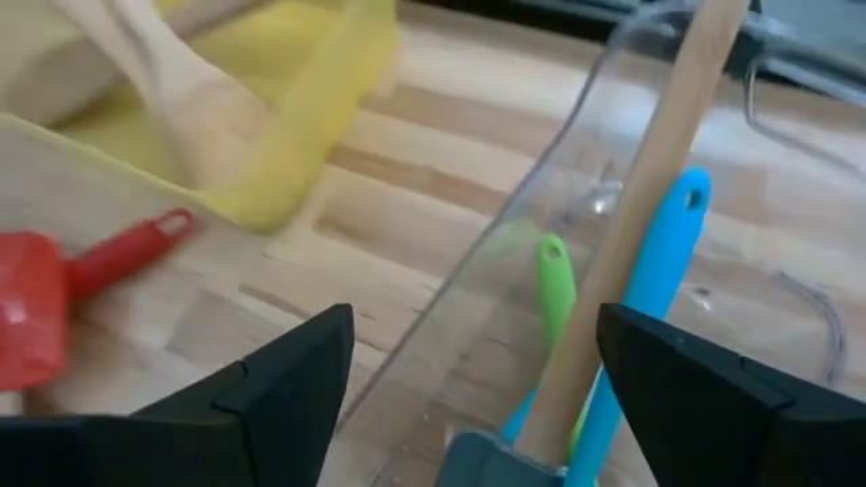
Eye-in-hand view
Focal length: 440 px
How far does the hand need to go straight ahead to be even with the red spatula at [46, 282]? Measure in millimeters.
109 millimeters in the pointing direction.

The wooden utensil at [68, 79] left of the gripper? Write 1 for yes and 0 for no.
1

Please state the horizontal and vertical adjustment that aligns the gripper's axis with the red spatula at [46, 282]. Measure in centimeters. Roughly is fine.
The sideways and vertical offset from the gripper's axis to the red spatula at [46, 282] is 22 centimeters to the left and 4 centimeters down.

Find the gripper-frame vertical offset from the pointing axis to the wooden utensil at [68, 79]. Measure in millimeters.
The gripper should go 57 millimeters up.

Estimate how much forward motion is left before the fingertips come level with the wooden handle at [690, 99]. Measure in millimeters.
Approximately 46 millimeters.

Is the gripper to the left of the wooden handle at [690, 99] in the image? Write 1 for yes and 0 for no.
1

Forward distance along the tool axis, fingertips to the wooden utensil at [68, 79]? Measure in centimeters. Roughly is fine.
About 22 centimeters along the axis.

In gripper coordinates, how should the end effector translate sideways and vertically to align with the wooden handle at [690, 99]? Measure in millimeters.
You'd move 66 millimeters to the right and 51 millimeters up.

